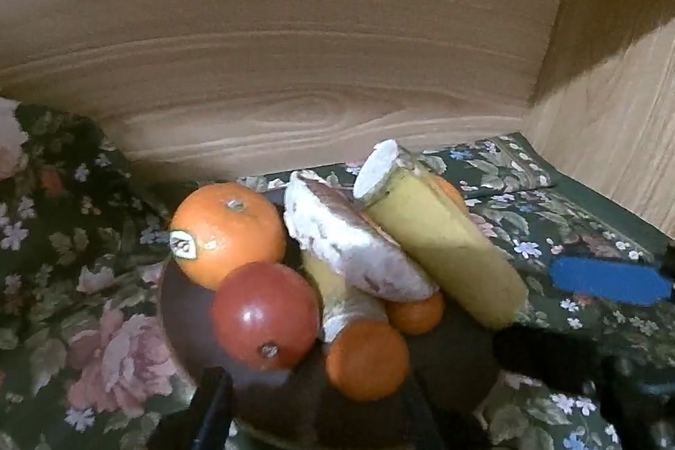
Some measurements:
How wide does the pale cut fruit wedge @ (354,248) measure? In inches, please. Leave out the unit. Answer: 1.1
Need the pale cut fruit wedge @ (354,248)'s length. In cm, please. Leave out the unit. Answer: 8.8
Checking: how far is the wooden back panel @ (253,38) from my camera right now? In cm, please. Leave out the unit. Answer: 26.5
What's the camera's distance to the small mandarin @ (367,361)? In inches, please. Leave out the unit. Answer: 6.8
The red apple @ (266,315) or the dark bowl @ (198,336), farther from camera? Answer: dark bowl
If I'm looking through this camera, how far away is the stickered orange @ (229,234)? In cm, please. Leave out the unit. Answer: 19.8
